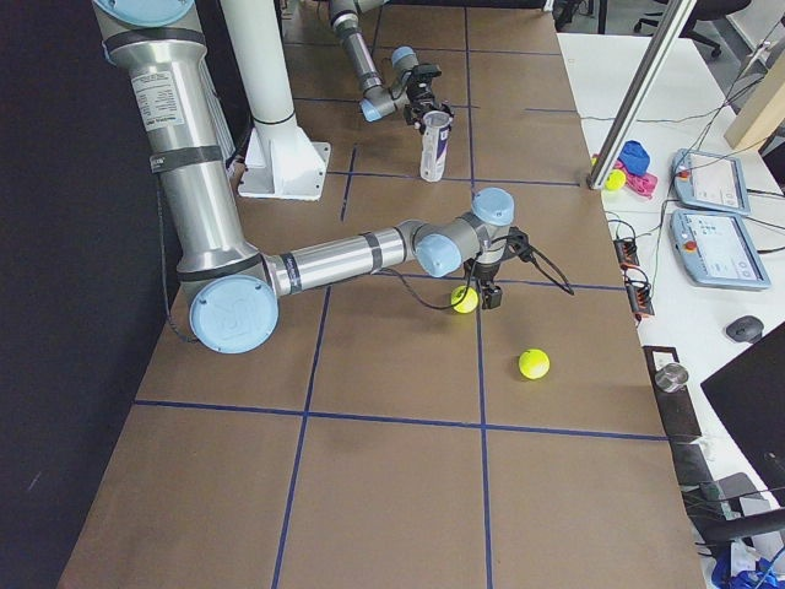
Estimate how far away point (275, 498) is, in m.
0.922
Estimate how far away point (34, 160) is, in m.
0.787
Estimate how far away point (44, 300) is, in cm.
84.7
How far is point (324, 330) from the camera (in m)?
1.144
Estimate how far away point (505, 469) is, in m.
0.953
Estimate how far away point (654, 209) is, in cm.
153.1
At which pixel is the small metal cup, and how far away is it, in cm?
(673, 377), 108.4 cm
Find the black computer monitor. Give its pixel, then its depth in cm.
(748, 394), 88.2 cm
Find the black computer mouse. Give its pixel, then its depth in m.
(748, 329), 1.227 m
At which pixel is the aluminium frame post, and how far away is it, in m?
(675, 21), 1.019 m
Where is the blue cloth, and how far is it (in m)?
(635, 158), 1.648 m
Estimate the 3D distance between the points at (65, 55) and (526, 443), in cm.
118.4
